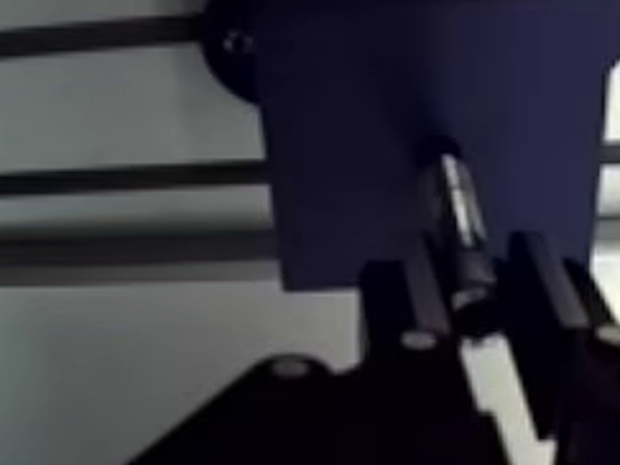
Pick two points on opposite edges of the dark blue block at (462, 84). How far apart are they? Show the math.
Actual span ≈ 7.3 cm
Edges: (257, 94), (607, 77)
Span in pixels = √((607 − 257)² + (94 − 77)²) = 350 px
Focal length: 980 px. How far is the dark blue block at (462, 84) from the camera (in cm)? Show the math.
Distance = focal length × actual span / span in pixels = 980 × 7.3 / 350 = 20.4 cm
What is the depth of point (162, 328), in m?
0.327
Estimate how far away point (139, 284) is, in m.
0.315
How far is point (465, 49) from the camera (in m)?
0.196
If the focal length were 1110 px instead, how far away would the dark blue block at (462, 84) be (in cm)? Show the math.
Distance = focal length × actual span / span in pixels = 1110 × 7.3 / 350 = 23.2 cm
